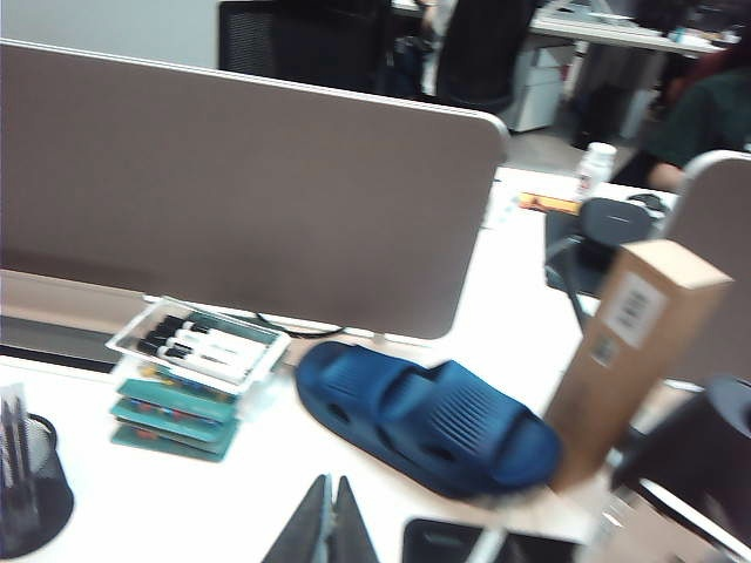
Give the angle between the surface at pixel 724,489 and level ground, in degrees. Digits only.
84
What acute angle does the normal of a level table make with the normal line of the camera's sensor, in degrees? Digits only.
55
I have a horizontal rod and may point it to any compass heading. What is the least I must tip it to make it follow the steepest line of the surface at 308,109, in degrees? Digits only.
88
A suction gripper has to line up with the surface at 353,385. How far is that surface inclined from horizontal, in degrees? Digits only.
27
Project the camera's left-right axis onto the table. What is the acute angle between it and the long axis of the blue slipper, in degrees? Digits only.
31
